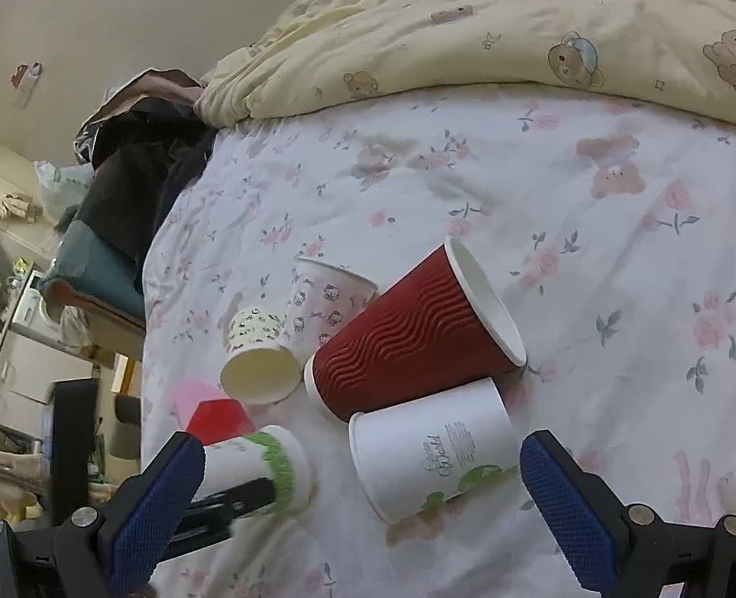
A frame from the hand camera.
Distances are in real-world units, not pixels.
The distance from pixel [579, 318] to pixel [132, 431] is 1676 mm.
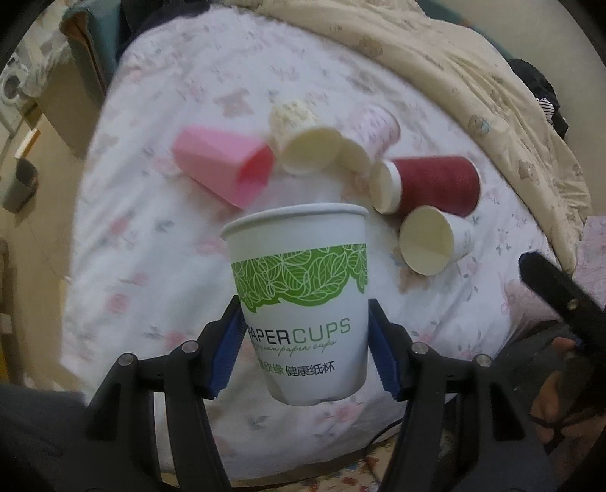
The distance from pixel [389, 193] to pixel [306, 59] is 341 mm.
